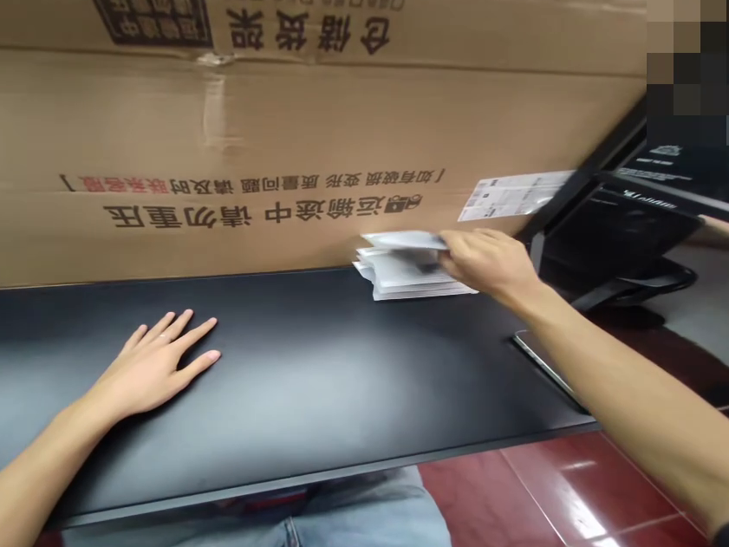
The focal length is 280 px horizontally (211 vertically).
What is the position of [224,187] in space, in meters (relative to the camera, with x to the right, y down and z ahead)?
(-0.176, -0.144, 0.324)

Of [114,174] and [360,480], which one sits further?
[360,480]

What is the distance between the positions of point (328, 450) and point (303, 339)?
0.588 ft

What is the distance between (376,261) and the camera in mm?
486

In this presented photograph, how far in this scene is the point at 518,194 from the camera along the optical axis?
1.847ft

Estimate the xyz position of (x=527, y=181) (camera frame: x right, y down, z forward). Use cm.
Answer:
(25.6, -19.8, 53.8)

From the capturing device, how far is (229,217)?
1.194ft

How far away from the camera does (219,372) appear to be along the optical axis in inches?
12.73

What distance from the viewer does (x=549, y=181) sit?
1.838ft

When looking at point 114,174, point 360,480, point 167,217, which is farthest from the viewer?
point 360,480

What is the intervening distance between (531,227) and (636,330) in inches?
93.09

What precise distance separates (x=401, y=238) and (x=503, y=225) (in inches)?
10.78

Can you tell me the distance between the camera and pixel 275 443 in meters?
0.28

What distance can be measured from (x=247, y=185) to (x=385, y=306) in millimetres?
364

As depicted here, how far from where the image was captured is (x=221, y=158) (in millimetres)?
295

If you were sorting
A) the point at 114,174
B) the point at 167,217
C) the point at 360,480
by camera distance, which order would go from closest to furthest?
the point at 114,174 < the point at 167,217 < the point at 360,480

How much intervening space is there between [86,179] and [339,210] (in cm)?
33.0

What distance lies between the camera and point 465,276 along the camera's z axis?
41.3 centimetres

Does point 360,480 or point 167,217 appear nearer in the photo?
point 167,217

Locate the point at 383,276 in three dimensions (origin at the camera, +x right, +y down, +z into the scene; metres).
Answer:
(0.026, 0.006, 0.468)

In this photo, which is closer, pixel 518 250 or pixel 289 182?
pixel 289 182

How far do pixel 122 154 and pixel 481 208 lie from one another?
54.8 cm

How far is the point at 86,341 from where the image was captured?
424 millimetres
